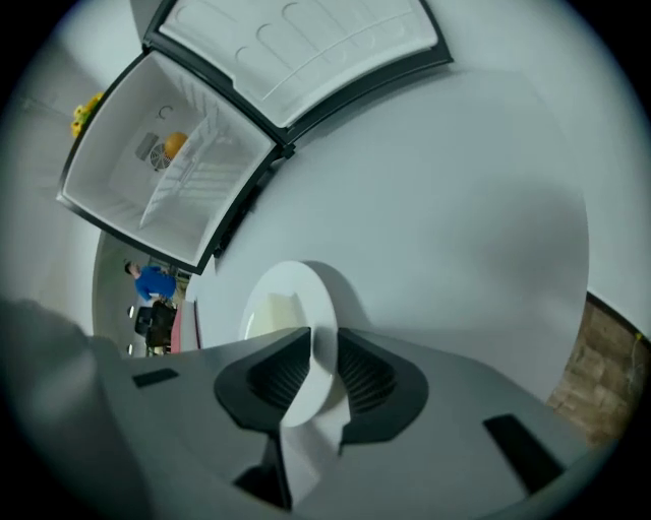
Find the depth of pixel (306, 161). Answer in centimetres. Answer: 28.0
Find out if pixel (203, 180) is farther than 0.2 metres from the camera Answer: Yes
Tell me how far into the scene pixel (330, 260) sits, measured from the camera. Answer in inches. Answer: 5.9
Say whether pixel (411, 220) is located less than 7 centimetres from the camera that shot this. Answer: No
